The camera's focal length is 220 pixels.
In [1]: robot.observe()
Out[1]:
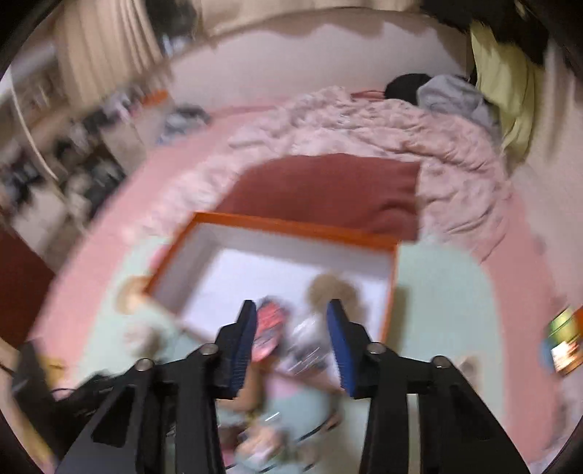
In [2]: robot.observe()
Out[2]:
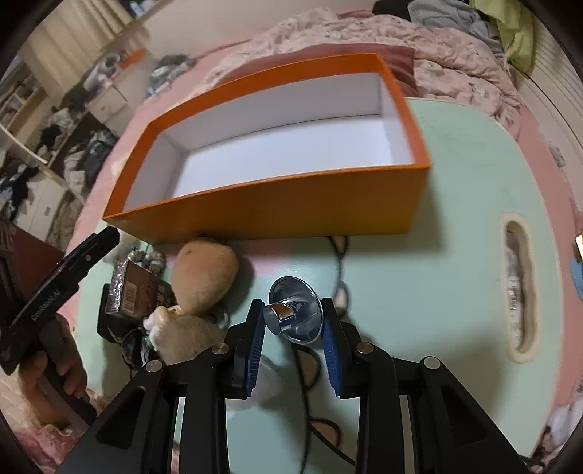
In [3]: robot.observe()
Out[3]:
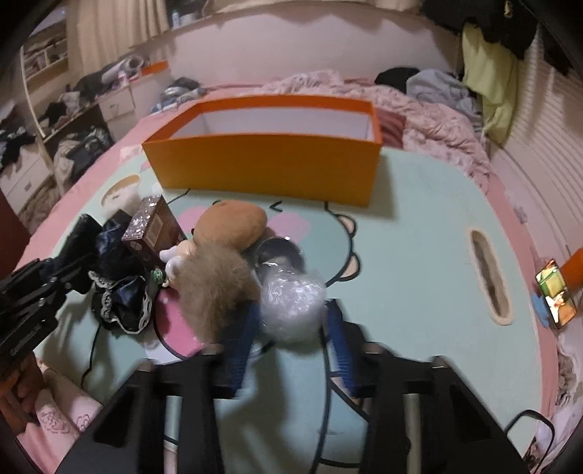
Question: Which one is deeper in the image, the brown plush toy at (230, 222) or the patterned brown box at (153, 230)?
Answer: The brown plush toy

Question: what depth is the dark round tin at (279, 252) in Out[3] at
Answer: 0.146 meters

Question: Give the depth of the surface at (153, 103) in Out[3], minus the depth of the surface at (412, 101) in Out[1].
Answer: 0.276 meters

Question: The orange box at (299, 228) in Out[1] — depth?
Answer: 0.216 meters

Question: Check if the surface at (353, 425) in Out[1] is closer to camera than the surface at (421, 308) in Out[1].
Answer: Yes

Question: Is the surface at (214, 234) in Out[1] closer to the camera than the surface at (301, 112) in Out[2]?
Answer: No

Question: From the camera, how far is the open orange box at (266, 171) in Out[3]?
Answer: 0.188 meters

